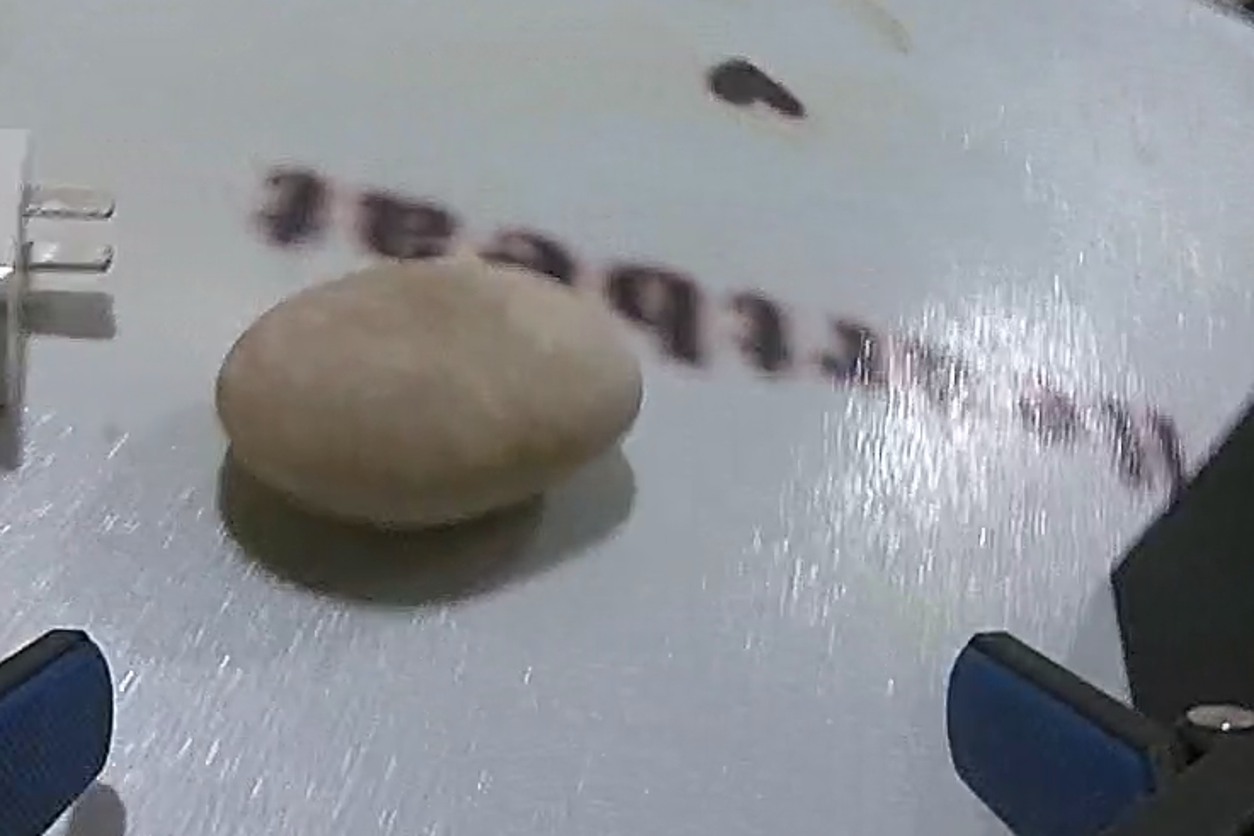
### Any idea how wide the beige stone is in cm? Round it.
~4 centimeters

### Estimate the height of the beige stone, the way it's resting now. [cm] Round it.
~3 centimeters

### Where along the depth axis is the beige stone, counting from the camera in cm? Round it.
~18 centimeters

